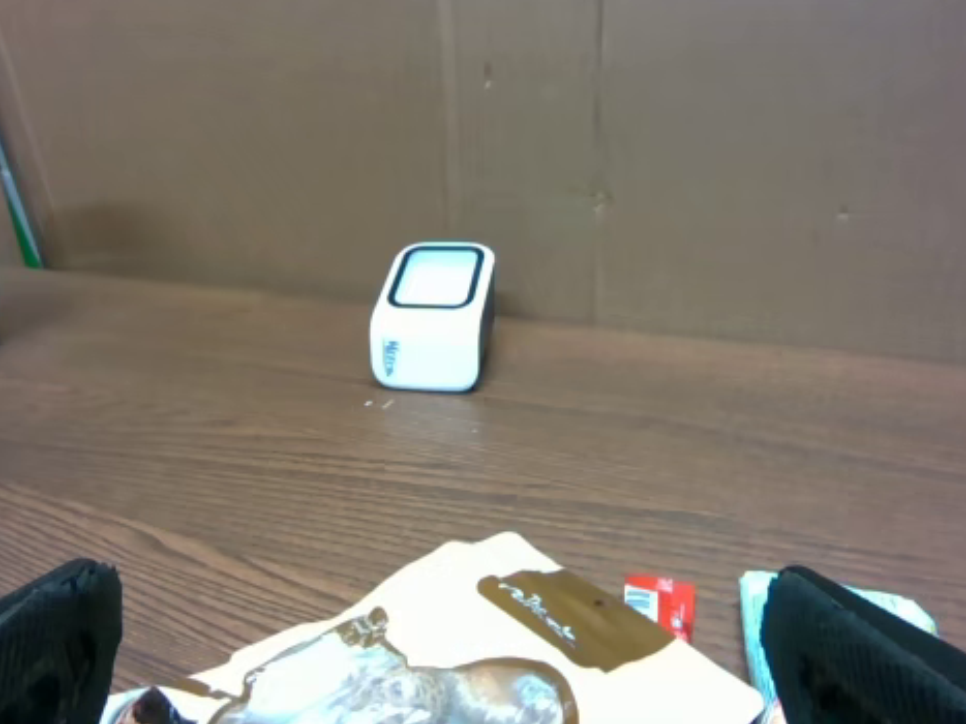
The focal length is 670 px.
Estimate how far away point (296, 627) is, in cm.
33.2
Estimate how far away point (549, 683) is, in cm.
25.6
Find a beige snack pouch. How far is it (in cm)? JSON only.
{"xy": [485, 640], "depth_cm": 28.4}
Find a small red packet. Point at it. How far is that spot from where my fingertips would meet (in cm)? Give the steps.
Where the fingertips would meet: at (443, 597), depth: about 9.5 cm
Small red packet: at (660, 598), depth: about 32.6 cm
Ahead = object depth - fingertip depth = 32.6 - 9.5 = 23.1 cm
Right of the fingertips: about 10.6 cm
Down from the fingertips: about 8.6 cm
Straight-line distance = sqrt(ahead^2 + right^2 + down^2) = sqrt(23.1^2 + 10.6^2 + 8.6^2) = 26.8 cm
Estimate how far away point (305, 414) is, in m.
0.526
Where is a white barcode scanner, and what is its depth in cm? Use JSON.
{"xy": [431, 329], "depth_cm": 52.6}
